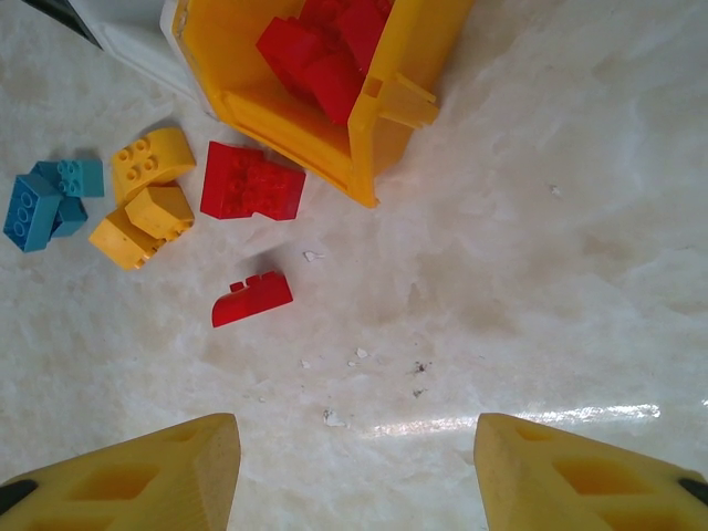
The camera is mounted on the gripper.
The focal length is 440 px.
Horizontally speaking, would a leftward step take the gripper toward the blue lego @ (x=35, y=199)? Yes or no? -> yes
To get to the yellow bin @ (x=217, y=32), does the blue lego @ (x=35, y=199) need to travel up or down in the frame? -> up
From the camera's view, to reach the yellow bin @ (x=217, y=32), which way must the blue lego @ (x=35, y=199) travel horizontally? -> right
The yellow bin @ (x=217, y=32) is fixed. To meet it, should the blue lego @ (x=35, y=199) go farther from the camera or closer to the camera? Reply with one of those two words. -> closer
